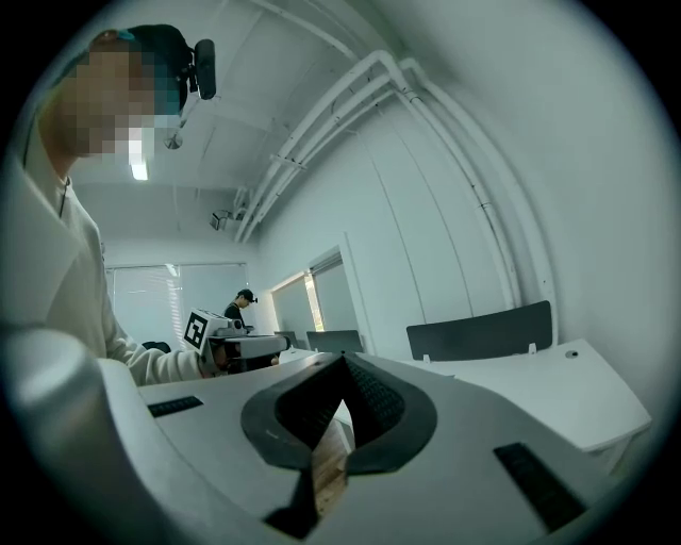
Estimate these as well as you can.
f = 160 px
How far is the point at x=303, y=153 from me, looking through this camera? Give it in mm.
1441 millimetres
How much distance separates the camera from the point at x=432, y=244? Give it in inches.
37.1 inches
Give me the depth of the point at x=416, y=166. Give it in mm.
963 millimetres
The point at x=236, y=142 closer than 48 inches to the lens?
no
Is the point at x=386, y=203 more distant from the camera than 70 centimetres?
yes
